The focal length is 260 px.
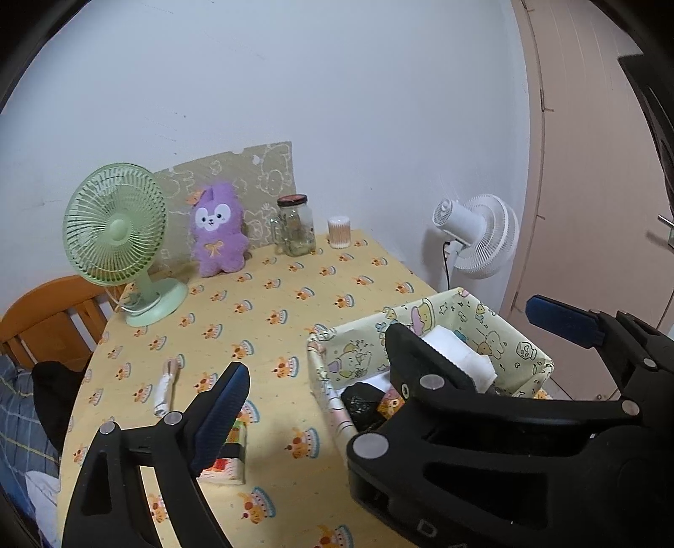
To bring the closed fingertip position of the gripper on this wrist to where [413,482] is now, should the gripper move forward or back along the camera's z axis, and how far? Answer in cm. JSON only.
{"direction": "back", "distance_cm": 8.8}

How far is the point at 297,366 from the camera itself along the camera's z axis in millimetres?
337

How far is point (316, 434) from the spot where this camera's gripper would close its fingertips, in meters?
0.168

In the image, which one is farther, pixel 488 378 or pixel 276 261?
pixel 276 261

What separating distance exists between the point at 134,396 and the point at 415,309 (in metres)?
0.417

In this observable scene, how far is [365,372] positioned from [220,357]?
0.220 metres

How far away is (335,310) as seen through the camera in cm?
43.2

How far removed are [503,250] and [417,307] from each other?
55.1 cm

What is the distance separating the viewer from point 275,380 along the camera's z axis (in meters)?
0.318

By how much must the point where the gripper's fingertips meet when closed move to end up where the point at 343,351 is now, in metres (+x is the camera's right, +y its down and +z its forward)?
(0.004, 0.022, 0.126)

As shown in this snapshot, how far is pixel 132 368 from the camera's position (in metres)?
0.325

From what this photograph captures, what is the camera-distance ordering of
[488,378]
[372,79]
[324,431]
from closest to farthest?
1. [488,378]
2. [324,431]
3. [372,79]

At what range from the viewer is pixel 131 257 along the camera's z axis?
1.105ft

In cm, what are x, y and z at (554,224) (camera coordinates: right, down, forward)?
(94.5, -30.9, 82.4)

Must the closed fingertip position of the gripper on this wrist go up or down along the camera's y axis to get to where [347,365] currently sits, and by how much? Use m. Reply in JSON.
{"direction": "down", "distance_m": 0.040}

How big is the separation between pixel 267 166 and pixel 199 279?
33.5 cm

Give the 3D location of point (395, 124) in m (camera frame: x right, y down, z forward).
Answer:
(0.165, -0.507, 0.643)

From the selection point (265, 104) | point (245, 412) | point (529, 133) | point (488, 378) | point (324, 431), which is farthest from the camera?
point (529, 133)

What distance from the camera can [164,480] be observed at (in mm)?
44

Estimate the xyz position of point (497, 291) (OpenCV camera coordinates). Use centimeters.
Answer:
(84.5, -2.1, 121.0)

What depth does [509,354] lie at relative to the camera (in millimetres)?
223

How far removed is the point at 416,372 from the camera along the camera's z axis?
3.14 inches

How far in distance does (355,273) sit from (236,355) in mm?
288

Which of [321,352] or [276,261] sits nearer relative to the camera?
[321,352]

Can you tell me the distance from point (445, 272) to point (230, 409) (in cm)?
82.8

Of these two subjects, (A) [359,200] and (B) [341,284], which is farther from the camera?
(A) [359,200]

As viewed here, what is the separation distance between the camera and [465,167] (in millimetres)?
796
